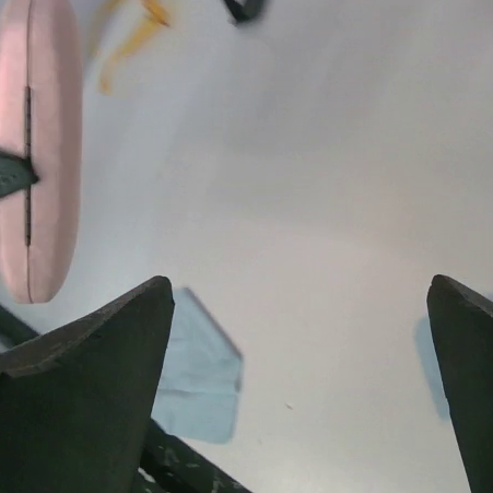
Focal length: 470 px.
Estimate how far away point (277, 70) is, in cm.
50.0
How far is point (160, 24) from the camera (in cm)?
67.5
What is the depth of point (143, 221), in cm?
54.0
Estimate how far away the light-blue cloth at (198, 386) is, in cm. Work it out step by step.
Actual size ≈ 10.2 cm
Edges: (189, 437), (212, 318)
Size in pixels = √((212 - 189)² + (437 - 318)²) = 121 px
Depth = focal length · actual size / size in pixels = 470 · 10.2 / 121 = 39.6 cm
